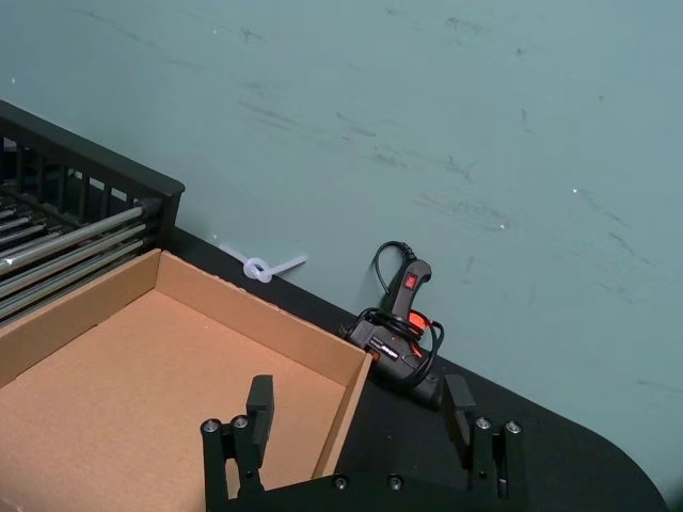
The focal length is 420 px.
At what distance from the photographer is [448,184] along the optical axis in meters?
0.37

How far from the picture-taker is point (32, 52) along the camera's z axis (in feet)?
1.48

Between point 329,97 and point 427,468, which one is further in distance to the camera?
point 329,97

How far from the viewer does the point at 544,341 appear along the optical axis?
1.287 feet

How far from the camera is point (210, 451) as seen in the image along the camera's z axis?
14.5 cm

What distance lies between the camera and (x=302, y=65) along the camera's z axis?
36.9 centimetres

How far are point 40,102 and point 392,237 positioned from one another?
1.404 feet

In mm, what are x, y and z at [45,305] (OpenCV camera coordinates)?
(-184, 27, 256)

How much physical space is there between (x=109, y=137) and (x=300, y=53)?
0.800ft

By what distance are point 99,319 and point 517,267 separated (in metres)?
0.34

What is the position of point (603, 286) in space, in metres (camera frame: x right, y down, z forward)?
(0.223, 0.021, 0.359)

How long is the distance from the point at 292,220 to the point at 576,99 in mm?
266

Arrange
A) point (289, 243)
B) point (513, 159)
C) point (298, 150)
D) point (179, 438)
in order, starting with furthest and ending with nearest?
point (289, 243) > point (298, 150) > point (513, 159) > point (179, 438)

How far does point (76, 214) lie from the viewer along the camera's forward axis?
1.262 ft

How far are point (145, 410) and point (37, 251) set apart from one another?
0.377 feet

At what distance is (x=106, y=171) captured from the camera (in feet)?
1.13

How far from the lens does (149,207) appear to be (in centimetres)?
32.8

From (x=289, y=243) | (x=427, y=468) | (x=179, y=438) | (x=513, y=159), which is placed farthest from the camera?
(x=289, y=243)

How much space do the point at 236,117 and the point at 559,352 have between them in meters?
0.38

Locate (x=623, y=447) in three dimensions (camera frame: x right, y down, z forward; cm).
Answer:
(27.3, 18.1, 40.6)

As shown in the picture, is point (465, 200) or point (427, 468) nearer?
point (427, 468)

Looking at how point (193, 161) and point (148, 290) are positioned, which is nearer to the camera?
point (148, 290)

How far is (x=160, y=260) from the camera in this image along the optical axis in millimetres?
354
